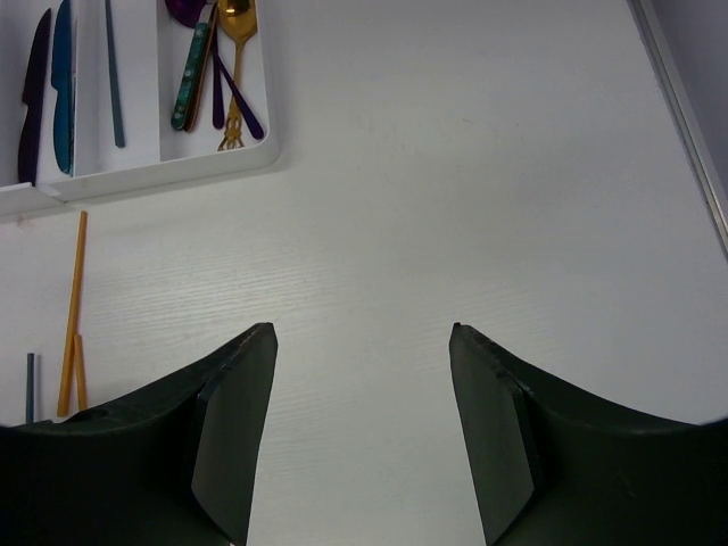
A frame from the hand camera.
- To widen the gap between the gold spoon @ [239, 22] and the slim grey-blue stick @ [120, 139], which way in the picture should the gold spoon @ [239, 22] be slid, right or left?
- Right
- To drag the gold spoon @ [239, 22] away from the slim grey-blue stick @ [120, 139], should I pull it rightward in the picture?
- Yes
